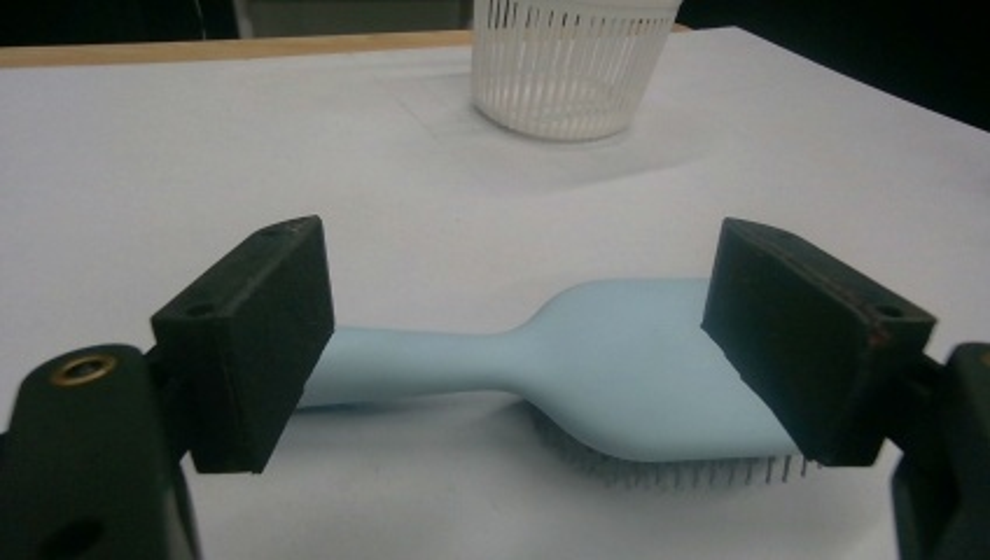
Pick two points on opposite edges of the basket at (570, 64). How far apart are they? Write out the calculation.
Physical size ≈ 12.3 cm
Edge pixels: (472, 71), (652, 71)
Apparent size = 652 − 472 = 180 px
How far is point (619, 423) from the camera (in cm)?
14.9
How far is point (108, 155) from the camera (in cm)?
26.0
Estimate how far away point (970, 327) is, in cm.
25.9
